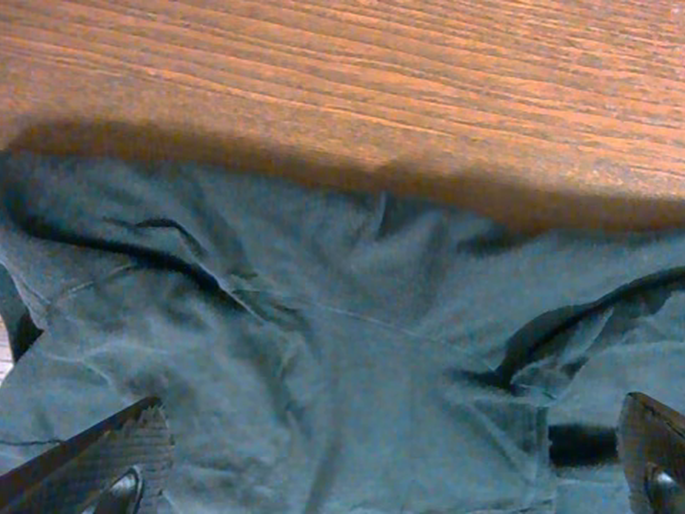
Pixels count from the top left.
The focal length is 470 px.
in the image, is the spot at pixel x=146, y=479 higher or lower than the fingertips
The spot at pixel x=146, y=479 is lower in the image.
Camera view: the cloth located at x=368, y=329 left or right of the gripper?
Left, judging by the image.
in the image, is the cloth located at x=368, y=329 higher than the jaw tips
Yes.
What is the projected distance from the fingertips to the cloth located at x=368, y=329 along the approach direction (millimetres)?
113 mm from the fingertips.
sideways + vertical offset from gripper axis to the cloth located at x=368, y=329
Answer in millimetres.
Shift 13 mm left and 56 mm down.
